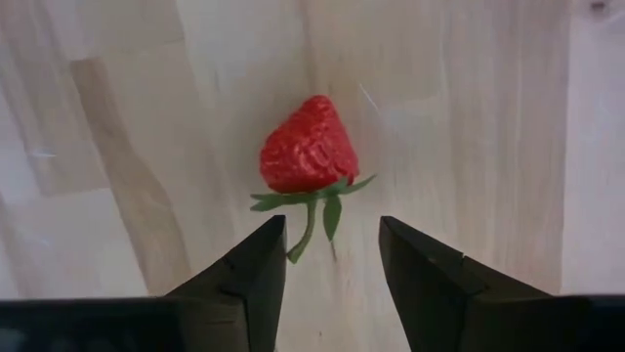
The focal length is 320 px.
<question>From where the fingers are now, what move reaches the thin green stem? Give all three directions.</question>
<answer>1.4 cm to the left; 2.0 cm down; 2.2 cm forward.</answer>
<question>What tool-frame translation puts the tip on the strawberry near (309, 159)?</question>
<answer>1.1 cm to the left; 2.4 cm up; 0.3 cm forward.</answer>
